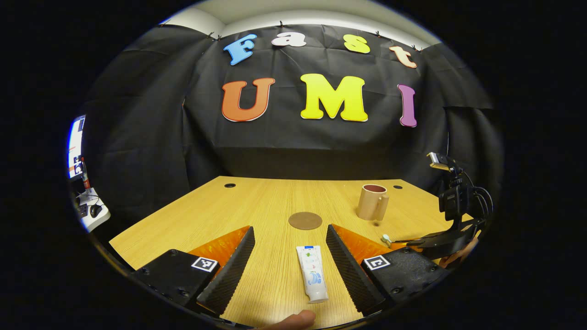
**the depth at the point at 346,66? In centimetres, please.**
58.3 cm

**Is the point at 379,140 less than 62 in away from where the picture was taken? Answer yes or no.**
Yes

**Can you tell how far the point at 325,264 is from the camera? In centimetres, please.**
21.6 cm

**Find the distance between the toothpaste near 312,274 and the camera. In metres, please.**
0.182 m

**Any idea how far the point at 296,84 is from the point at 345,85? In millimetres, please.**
254 mm

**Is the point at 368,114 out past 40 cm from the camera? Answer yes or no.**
Yes

